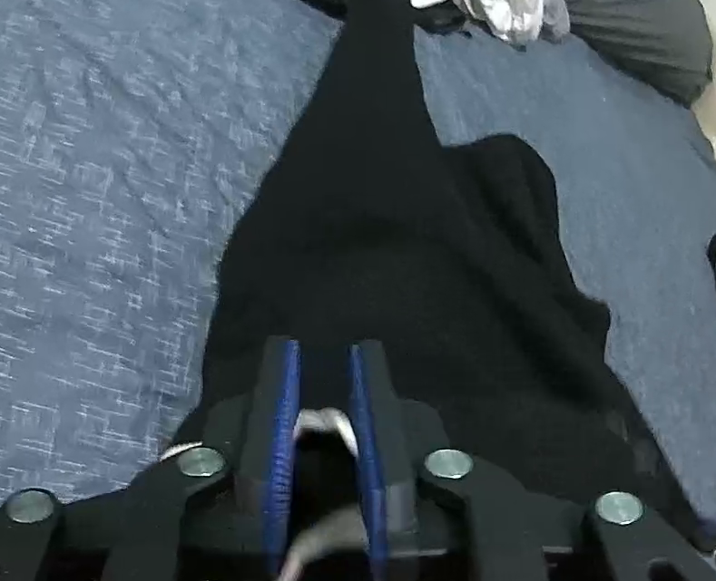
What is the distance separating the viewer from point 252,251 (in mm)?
327

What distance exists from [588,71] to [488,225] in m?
0.637

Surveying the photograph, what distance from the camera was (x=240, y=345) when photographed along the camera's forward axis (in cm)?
28.7

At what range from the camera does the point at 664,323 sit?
0.619 m

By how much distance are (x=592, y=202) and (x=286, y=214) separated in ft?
1.518

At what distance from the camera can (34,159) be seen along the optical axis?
272 millimetres

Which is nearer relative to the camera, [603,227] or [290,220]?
[290,220]

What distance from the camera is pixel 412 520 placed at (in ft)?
0.253

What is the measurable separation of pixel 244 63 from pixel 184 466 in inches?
15.55

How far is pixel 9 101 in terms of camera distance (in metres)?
0.274

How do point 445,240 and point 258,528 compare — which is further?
point 445,240

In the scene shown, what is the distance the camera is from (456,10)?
0.665 m

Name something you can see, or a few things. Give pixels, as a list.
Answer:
- white drawstring (319,424)

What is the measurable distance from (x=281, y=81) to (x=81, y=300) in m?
0.257

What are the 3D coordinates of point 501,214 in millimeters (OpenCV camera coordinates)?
(123, -63, 468)

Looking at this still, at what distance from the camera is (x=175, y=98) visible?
35.4 cm

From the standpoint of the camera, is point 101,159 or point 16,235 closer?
point 16,235

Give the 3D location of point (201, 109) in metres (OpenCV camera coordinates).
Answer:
(-0.109, -0.125, 0.365)
